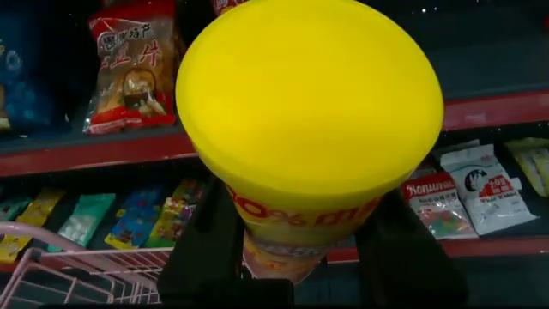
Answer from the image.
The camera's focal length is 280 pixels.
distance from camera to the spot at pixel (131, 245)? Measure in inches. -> 30.0 in
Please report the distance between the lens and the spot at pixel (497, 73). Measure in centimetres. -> 39.4 cm
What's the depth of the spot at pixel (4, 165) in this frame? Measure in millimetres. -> 518 mm
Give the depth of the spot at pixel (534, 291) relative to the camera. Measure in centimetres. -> 89.3 cm
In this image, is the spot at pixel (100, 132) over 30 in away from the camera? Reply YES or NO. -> NO
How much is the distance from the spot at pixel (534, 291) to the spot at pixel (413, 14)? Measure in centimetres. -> 96.2 cm
